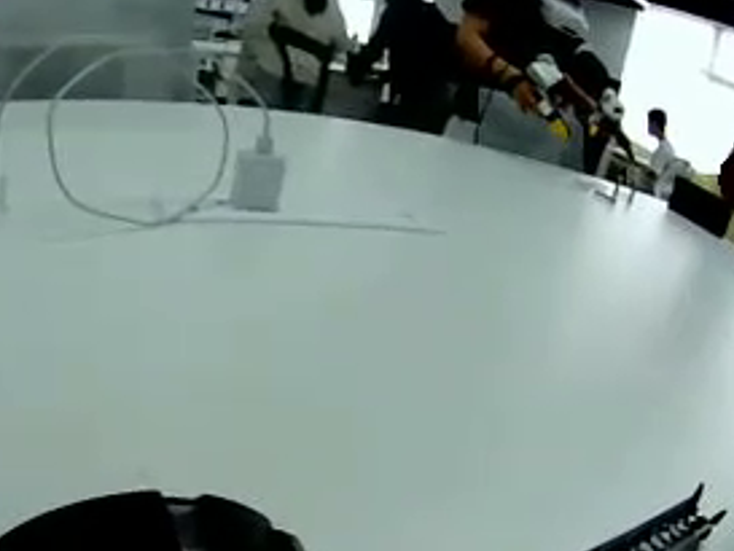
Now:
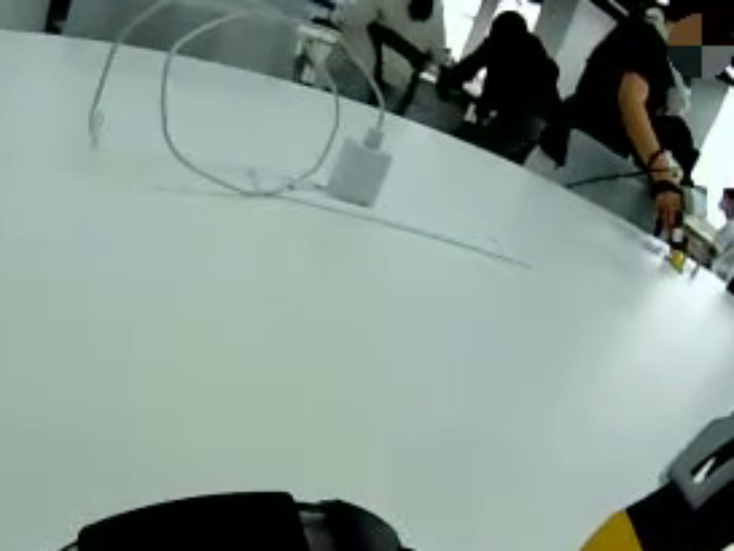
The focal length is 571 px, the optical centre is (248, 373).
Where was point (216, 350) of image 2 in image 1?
[133, 378]
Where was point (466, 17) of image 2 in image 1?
[366, 0]
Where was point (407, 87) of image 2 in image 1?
[318, 81]
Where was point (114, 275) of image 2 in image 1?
[32, 327]
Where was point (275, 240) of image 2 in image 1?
[184, 262]
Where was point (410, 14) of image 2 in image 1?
[306, 10]
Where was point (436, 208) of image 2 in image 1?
[348, 196]
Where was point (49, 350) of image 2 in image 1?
out of view
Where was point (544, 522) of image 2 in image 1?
[483, 477]
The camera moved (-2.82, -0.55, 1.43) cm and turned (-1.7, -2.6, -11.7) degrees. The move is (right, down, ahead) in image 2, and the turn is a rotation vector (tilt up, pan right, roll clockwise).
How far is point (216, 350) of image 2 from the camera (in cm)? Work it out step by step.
Match in image 1: (133, 378)
Lens distortion: small
Without the rotation = (133, 378) rotated by (1.7, 2.6, 11.7) degrees = (163, 341)
Shift in x = 163 - 216 = -53 px
Pixels from centre = 163 - 248 = -85 px
Depth = (focal length * move right - pixels from centre * move ahead) / shift = (571 * (-2.82) - (-85) * 1.43) / (-53) = (-1610.22 - (-121.55)) / (-53) = -1488.67 / (-53) = 28.1 cm
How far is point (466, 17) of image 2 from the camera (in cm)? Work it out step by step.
Match in image 1: (366, 0)
Lens distortion: too large to triangulate
Depth by eye ≈ 533.2 cm
